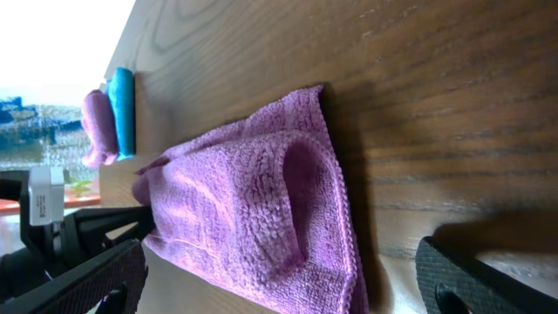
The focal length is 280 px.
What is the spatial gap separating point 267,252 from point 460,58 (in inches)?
3.89

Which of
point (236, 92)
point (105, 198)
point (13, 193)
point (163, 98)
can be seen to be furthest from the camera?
point (105, 198)

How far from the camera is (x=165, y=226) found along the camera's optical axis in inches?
10.72

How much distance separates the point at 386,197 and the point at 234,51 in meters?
0.14

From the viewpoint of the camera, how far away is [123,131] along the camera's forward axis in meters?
0.45

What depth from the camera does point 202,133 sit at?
0.792 feet

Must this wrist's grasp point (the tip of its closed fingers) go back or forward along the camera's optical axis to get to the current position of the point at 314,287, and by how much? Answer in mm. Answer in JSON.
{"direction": "forward", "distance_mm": 26}

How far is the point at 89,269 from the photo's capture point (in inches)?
2.75

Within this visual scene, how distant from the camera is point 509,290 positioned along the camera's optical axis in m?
0.06

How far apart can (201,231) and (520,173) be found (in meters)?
0.19

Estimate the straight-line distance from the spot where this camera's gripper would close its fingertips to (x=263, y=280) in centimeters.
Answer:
3.5

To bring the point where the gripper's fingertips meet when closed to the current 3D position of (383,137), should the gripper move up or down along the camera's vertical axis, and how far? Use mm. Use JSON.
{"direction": "up", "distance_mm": 42}

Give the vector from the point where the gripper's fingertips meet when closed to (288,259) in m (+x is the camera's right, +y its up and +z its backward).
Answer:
(0.005, -0.011, -0.030)

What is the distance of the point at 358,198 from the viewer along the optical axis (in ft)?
0.39

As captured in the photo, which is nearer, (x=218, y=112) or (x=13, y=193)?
(x=218, y=112)

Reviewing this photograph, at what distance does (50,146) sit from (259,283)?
1.28 m

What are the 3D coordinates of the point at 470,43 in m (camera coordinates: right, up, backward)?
(0.058, 0.034, -0.084)

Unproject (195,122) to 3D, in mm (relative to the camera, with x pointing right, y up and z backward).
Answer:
(-72, 30, -254)

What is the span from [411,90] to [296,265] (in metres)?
0.09

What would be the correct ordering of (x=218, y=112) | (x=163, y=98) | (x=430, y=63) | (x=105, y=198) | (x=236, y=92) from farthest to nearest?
(x=105, y=198)
(x=163, y=98)
(x=218, y=112)
(x=236, y=92)
(x=430, y=63)

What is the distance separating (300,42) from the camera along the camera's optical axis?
0.14 m

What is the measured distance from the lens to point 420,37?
0.10 m

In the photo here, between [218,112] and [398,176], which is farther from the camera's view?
[218,112]

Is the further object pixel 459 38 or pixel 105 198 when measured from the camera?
pixel 105 198

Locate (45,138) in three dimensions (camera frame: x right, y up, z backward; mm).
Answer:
(-878, 66, -1066)

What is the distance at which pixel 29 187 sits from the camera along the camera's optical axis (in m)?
0.23

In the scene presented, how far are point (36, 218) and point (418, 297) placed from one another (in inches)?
11.15
